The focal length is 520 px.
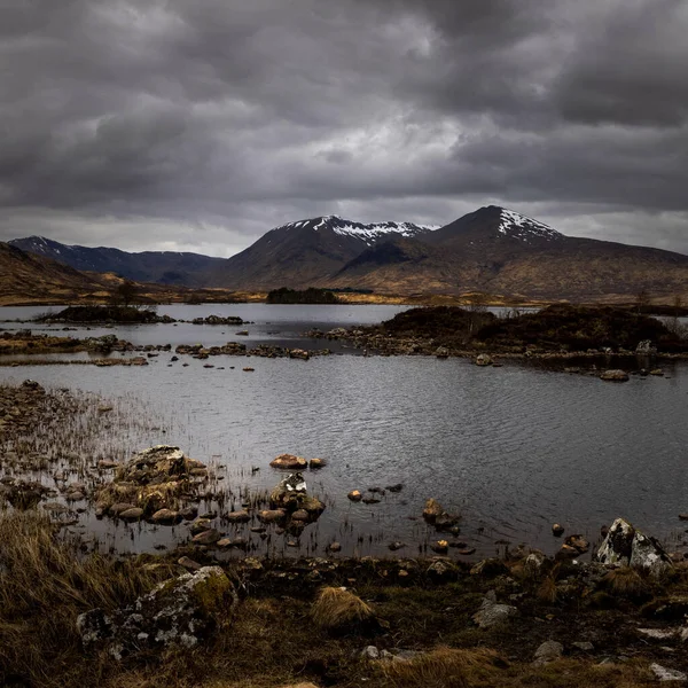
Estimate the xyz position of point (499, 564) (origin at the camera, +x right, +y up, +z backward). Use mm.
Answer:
(5377, -7639, -18031)

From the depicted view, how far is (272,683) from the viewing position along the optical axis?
34.2 feet

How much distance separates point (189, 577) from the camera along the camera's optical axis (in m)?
13.3

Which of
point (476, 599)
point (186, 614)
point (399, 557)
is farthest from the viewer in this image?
point (399, 557)

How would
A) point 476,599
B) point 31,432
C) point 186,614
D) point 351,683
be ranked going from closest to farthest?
point 351,683 < point 186,614 < point 476,599 < point 31,432

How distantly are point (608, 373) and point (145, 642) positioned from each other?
67.1 metres

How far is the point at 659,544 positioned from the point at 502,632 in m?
9.99

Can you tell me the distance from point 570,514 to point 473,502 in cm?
449

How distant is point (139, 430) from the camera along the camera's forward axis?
3841 cm

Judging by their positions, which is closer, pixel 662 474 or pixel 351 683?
pixel 351 683

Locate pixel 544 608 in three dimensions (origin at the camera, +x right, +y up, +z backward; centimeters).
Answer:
(569, -752, -1482)

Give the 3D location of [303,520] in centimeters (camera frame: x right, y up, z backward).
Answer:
(-180, -779, -2305)

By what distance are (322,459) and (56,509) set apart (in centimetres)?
1474

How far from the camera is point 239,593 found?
1483 centimetres

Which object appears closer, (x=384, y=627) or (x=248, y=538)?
(x=384, y=627)

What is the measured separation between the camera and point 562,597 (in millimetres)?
15375

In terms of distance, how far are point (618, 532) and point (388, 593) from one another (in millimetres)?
8975

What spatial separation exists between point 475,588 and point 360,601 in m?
4.92

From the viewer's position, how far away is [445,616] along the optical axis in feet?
47.6

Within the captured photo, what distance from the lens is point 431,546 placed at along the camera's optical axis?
20.9m

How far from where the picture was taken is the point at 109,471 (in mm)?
28922

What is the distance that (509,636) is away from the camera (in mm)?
12953

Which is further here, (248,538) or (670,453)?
(670,453)
